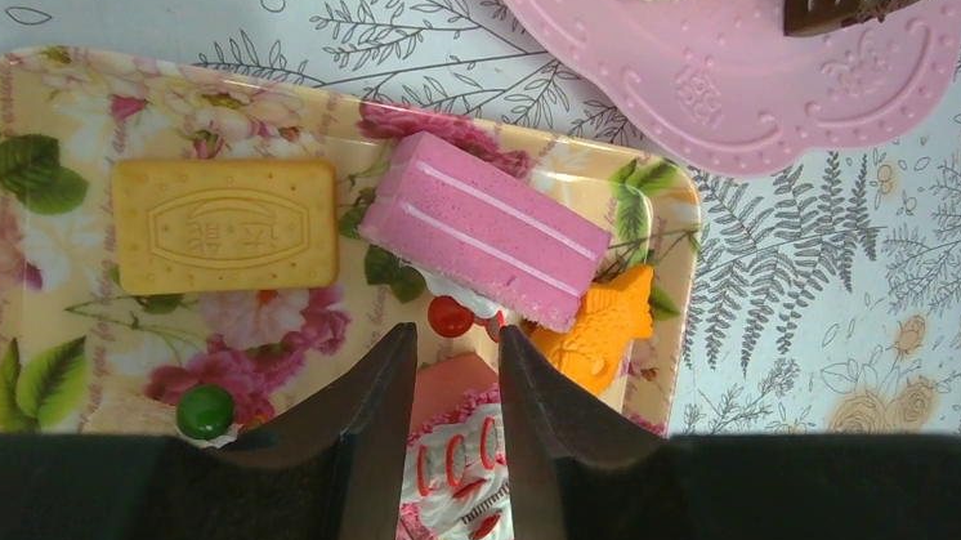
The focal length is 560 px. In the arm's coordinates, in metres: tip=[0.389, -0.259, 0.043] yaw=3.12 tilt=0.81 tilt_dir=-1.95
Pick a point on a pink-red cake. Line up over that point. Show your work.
Pink-red cake: pixel (457, 217)
Where the gripper would land: (444, 324)
Offset right in the image ≈ 0.001 m
Offset up in the image ≈ 0.032 m
Image right, in the arm's axes = (cos(yaw), sin(yaw)) = (cos(3.12), sin(3.12)) = (-1.000, 0.022)
Image up, in the arm's axes = (-sin(yaw), cos(yaw)) = (-0.022, -1.000)
Move = offset right * image right + offset up * image up = 0.001 * (-1.000, 0.022) + 0.032 * (-0.022, -1.000) = (-0.002, -0.032) m
Target = tip + move = (0.389, -0.259) + (-0.002, -0.032) = (0.387, -0.291) m
Distance to move = sqrt((-0.002)^2 + (-0.032)^2) = 0.032 m
Lined up to begin with (within 0.02 m)? 0.032 >= 0.02, so no
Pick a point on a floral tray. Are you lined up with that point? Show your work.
Floral tray: pixel (52, 339)
Where the gripper would land: (444, 324)
Offset right in the image ≈ -0.102 m
Offset up in the image ≈ 0.000 m
Image right, in the arm's axes = (cos(yaw), sin(yaw)) = (cos(3.12), sin(3.12)) = (-1.000, 0.022)
Image up, in the arm's axes = (-sin(yaw), cos(yaw)) = (-0.022, -1.000)
Move = offset right * image right + offset up * image up = -0.102 * (-1.000, 0.022) + 0.000 * (-0.022, -1.000) = (0.102, -0.002) m
Target = tip + move = (0.389, -0.259) + (0.102, -0.002) = (0.491, -0.261) m
Distance to move = sqrt(0.102^2 + (-0.002)^2) = 0.102 m
Lined up (within 0.02 m)? 0.102 >= 0.02, so no
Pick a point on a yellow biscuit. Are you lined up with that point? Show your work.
Yellow biscuit: pixel (223, 221)
Where the gripper would land: (444, 324)
Offset right in the image ≈ -0.058 m
Offset up in the image ≈ 0.031 m
Image right, in the arm's axes = (cos(yaw), sin(yaw)) = (cos(3.12), sin(3.12)) = (-1.000, 0.022)
Image up, in the arm's axes = (-sin(yaw), cos(yaw)) = (-0.022, -1.000)
Move = offset right * image right + offset up * image up = -0.058 * (-1.000, 0.022) + 0.031 * (-0.022, -1.000) = (0.057, -0.032) m
Target = tip + move = (0.389, -0.259) + (0.057, -0.032) = (0.446, -0.291) m
Distance to move = sqrt(0.057^2 + (-0.032)^2) = 0.065 m
Lined up (within 0.02 m)? 0.065 >= 0.02, so no
